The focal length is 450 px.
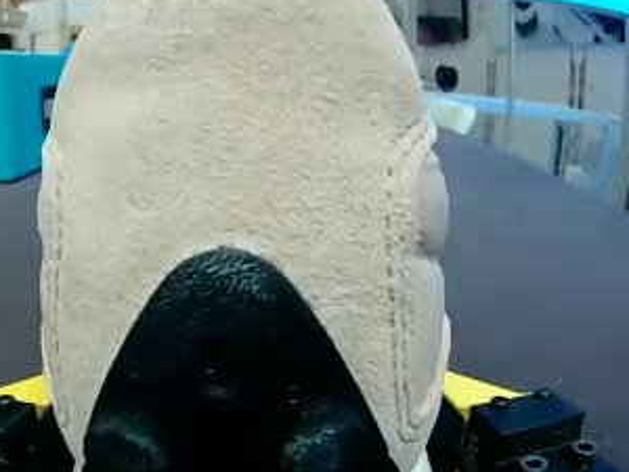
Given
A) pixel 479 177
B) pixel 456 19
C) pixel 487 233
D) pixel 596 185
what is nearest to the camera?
pixel 487 233

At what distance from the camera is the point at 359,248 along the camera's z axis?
6.4 cm

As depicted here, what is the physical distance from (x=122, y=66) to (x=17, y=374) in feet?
0.445

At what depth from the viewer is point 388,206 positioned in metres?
0.065

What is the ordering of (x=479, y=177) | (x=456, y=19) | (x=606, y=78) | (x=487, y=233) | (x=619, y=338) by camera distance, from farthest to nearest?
(x=456, y=19)
(x=606, y=78)
(x=479, y=177)
(x=487, y=233)
(x=619, y=338)

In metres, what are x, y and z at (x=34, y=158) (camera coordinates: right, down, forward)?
(-0.317, -0.085, 0.428)

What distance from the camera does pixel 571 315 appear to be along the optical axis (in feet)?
0.646

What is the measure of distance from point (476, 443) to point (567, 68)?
4.125 meters

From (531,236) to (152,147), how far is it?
30.7 cm

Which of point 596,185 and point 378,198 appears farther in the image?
point 596,185

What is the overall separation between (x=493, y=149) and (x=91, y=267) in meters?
0.689

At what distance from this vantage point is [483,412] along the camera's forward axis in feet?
0.254

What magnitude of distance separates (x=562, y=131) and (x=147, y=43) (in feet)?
10.676

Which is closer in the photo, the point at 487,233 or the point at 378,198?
the point at 378,198

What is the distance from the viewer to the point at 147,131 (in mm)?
59

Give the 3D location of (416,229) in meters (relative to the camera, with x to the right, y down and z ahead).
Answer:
(0.016, -0.001, 0.067)

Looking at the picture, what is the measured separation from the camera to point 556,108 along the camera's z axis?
7.321 feet

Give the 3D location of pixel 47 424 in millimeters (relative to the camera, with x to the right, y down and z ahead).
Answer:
(-51, 39, 70)

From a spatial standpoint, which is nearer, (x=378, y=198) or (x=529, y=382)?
(x=378, y=198)

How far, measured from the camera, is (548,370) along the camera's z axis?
157 mm

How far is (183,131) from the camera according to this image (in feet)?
0.196

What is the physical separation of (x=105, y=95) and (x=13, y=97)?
44.0 centimetres

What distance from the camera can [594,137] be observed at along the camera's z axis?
2.415 m
